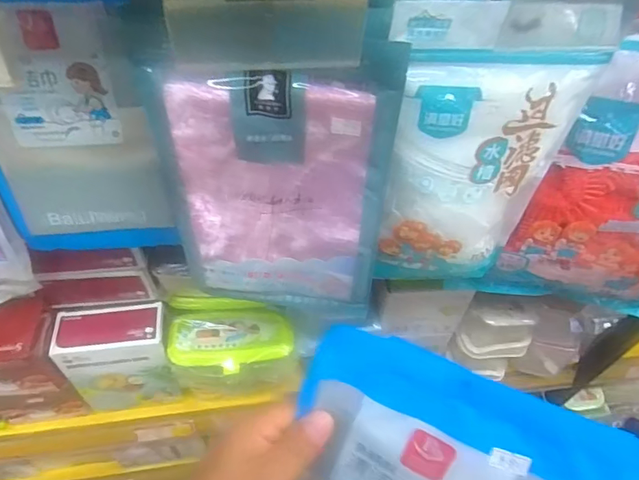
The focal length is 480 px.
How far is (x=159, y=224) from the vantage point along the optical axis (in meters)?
0.54

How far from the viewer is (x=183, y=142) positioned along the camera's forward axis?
374 millimetres

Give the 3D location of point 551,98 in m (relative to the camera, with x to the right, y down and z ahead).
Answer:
(0.174, -0.106, 0.362)

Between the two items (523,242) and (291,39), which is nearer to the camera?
(291,39)

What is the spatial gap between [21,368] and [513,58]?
25.72 inches

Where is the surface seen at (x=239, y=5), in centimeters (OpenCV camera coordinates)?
(-3.9, -11.5, 24.2)

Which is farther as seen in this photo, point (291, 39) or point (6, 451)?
point (6, 451)

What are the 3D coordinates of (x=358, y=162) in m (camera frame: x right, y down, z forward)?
(0.030, -0.060, 0.374)

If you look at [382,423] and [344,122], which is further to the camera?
[344,122]

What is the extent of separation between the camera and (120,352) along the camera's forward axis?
0.65m

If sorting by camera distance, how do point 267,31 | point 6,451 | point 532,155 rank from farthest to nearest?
point 6,451 → point 532,155 → point 267,31

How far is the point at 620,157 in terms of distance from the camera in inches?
16.51

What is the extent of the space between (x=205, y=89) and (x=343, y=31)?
0.407 feet

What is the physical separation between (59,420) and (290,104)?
27.43 inches

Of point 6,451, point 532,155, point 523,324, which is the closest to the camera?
point 532,155

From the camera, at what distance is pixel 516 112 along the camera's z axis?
0.37 metres

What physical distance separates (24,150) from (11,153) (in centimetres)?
1.3

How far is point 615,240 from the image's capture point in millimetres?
470

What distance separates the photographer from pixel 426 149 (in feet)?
1.25

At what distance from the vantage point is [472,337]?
0.74m

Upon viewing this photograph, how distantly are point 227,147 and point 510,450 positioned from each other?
28.5 cm

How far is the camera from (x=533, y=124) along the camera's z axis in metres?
0.37

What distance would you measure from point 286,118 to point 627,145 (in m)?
0.30
